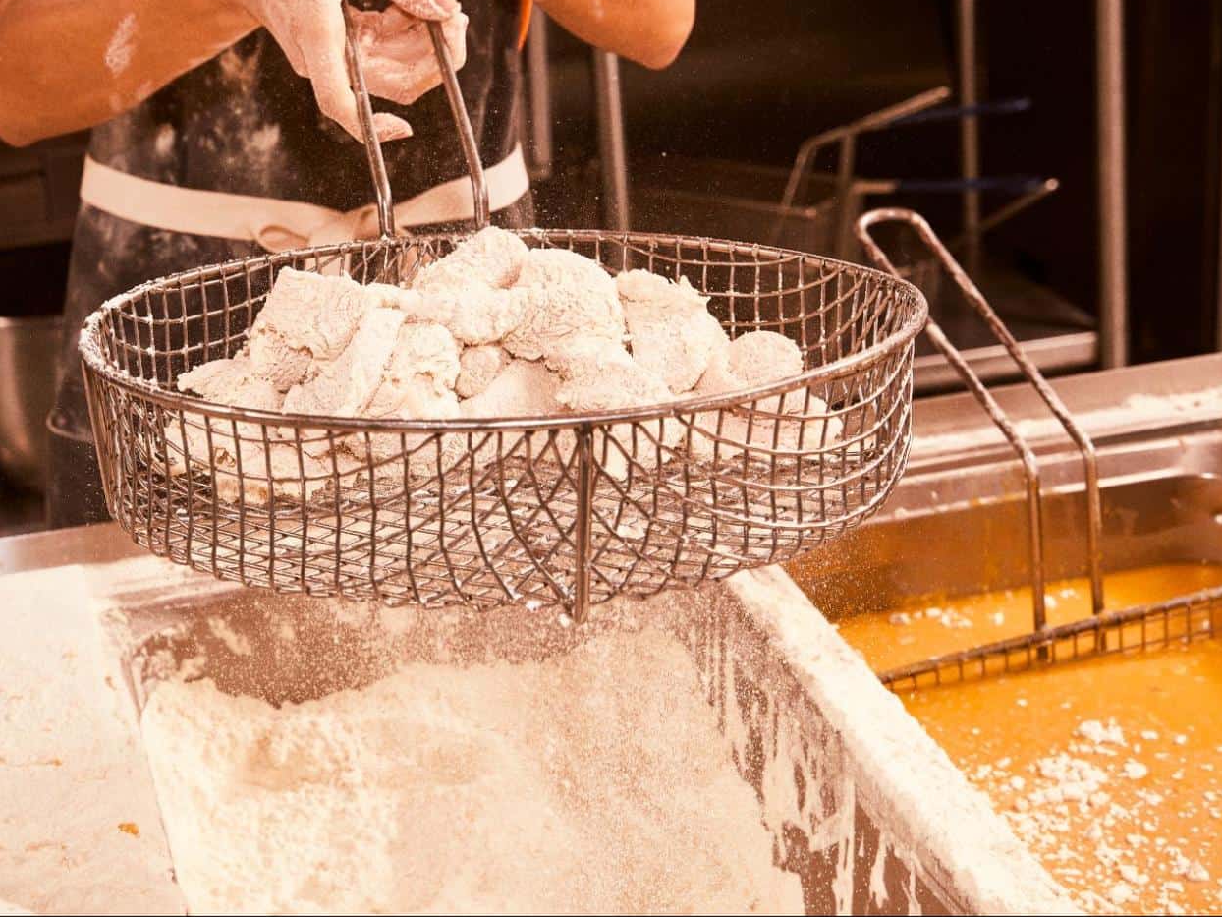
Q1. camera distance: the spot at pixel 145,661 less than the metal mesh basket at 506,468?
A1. No.

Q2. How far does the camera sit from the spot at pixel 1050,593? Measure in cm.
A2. I'd say 162.7 cm.

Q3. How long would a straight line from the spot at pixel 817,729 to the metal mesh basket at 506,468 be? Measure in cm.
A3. Approximately 24.9 cm.

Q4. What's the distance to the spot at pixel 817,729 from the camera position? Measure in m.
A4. Around 1.372 m.

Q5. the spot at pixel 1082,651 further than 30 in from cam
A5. Yes.

